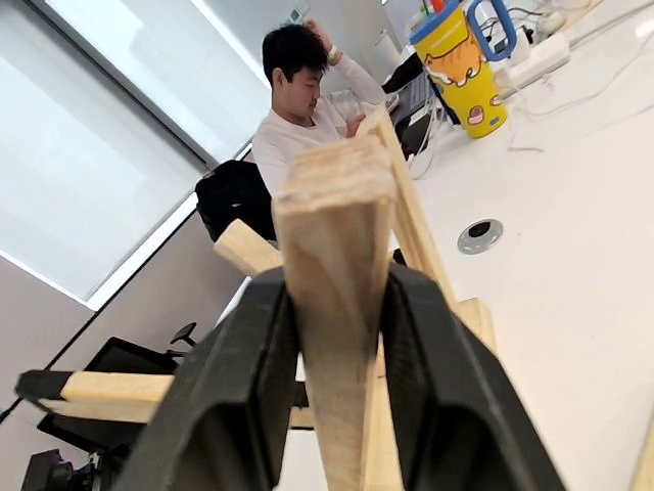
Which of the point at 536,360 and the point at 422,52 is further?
the point at 422,52

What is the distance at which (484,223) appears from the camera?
1.322ft

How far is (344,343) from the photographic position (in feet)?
0.273

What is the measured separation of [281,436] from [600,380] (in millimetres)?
253

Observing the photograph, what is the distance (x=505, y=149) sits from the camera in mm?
485

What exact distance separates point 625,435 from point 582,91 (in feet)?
1.546

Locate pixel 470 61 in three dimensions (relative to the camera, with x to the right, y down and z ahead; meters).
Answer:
(0.216, -0.309, 0.485)

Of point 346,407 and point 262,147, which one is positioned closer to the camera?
point 346,407

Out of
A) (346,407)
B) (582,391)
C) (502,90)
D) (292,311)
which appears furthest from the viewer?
(502,90)

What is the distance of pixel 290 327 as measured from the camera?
3.03 inches

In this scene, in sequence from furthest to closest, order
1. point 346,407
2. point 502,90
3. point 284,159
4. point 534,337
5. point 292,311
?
point 284,159, point 502,90, point 534,337, point 346,407, point 292,311

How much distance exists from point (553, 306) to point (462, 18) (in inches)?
17.48

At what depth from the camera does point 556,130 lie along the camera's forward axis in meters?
0.432

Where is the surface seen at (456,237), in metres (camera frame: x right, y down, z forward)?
(0.171, -0.030, 0.426)

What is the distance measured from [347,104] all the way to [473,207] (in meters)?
0.970

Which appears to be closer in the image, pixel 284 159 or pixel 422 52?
pixel 422 52

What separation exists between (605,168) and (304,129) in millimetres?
940

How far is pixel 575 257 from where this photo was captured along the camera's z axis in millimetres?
292

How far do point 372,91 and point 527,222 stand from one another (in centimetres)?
106.1

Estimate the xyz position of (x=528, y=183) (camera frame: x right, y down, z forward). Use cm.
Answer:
(25.2, -9.8, 39.9)

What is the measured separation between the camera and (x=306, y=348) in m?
0.086

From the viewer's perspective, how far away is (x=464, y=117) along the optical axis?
1.798 feet

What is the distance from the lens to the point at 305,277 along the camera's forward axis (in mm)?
72
